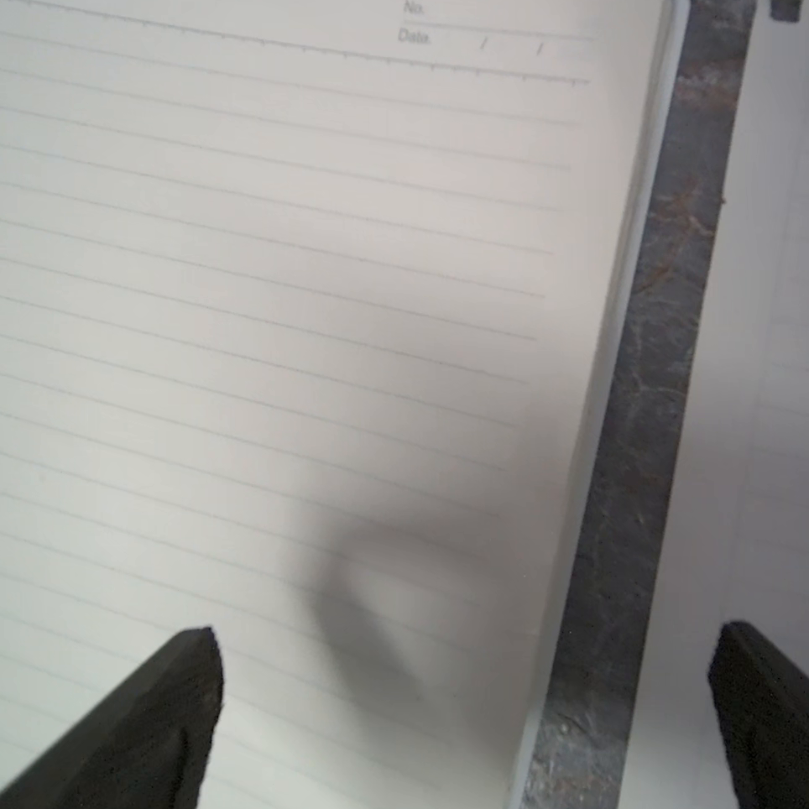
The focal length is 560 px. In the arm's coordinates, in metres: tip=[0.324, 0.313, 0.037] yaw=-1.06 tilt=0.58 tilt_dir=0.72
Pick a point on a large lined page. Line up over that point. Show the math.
Large lined page: pixel (233, 268)
Spot straight below the gripper: (482, 628)
Error right in the picture ≈ -0.056 m
Error up in the picture ≈ 0.072 m
Picture right, in the arm's axes = (cos(yaw), sin(yaw)) = (cos(-1.06), sin(-1.06)) = (0.489, -0.872)
Picture up, in the arm's axes = (-sin(yaw), cos(yaw)) = (0.872, 0.489)
Move = error right * picture right + error up * picture up = -0.056 * (0.489, -0.872) + 0.072 * (0.872, 0.489) = (0.035, 0.084) m
Goal = tip + move = (0.324, 0.313) + (0.035, 0.084) = (0.359, 0.397) m
Length of the move = sqrt(0.035^2 + 0.084^2) = 0.091 m
Lined up before the move (within 0.02 m)? 0.091 >= 0.02, so no
